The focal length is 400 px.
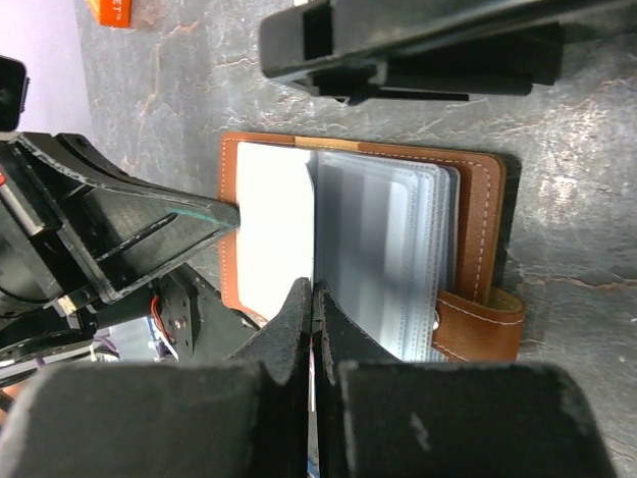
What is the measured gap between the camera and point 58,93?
21.17 inches

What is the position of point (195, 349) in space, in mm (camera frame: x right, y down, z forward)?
(-109, 97, 350)

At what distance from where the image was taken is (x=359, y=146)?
0.514 ft

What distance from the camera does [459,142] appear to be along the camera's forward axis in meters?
0.13

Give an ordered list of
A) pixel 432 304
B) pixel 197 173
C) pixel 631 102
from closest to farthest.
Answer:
pixel 631 102, pixel 432 304, pixel 197 173

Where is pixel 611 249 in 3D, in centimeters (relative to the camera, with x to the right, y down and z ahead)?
(7.5, 0.3, 10.2)

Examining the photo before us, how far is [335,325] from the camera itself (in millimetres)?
98

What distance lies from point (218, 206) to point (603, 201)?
175 millimetres

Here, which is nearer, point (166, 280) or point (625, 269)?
point (625, 269)

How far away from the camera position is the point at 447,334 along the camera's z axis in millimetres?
125

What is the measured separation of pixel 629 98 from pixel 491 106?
0.03 metres

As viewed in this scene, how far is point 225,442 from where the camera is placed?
3.0cm

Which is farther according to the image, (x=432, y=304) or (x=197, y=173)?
(x=197, y=173)

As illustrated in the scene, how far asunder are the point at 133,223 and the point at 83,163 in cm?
4.6

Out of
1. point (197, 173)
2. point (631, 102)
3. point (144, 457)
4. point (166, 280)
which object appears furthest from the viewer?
point (166, 280)

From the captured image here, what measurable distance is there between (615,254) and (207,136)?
0.24m

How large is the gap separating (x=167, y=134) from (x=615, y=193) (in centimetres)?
30.8

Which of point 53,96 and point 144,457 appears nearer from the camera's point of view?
point 144,457

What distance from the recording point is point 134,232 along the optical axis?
0.22m

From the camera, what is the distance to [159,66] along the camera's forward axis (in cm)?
31.1

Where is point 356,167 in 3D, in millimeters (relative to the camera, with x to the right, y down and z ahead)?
(14, -26, 144)

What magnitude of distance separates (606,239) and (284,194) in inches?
4.80

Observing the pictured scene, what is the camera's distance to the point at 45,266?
0.675 feet
